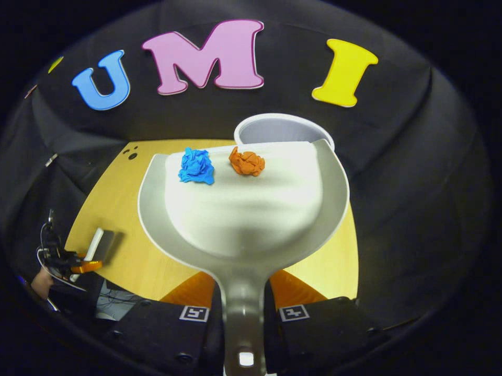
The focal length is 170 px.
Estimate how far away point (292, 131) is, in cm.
42.9
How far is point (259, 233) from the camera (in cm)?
15.4
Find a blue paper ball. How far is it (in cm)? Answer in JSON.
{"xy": [196, 166], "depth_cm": 18.3}
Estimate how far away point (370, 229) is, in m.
0.45
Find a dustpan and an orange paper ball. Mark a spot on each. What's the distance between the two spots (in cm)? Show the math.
Dustpan: at (246, 214), depth ≈ 16.6 cm
Orange paper ball: at (247, 162), depth ≈ 17.9 cm
Difference in the image plane ≈ 6.2 cm
Depth difference = 17.9 - 16.6 = 1.3 cm
Straight-line distance = √(difference in the image plane² + depth difference²) = √(6.2² + 1.3²) = 6.3 cm
